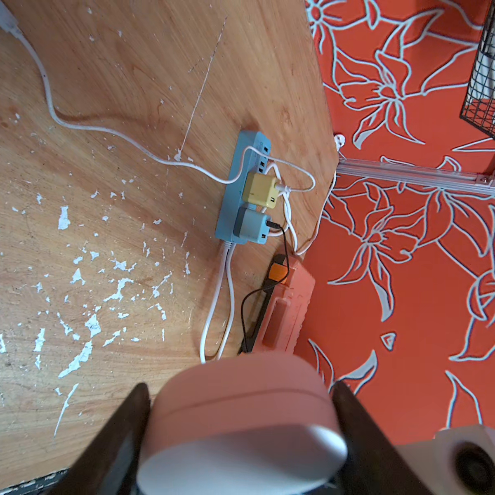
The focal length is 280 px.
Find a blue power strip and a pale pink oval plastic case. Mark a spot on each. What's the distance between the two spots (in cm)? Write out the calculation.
Blue power strip: at (235, 200), depth ≈ 40.7 cm
Pale pink oval plastic case: at (243, 432), depth ≈ 6.5 cm
Gap across the image ≈ 9.6 cm
Depth gap = 40.7 - 6.5 = 34.2 cm
Straight-line distance = √(gap across the image² + depth gap²) = √(9.6² + 34.2²) = 35.5 cm
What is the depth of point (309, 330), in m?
0.808
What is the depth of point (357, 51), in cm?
56.4
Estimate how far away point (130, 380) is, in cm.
34.9
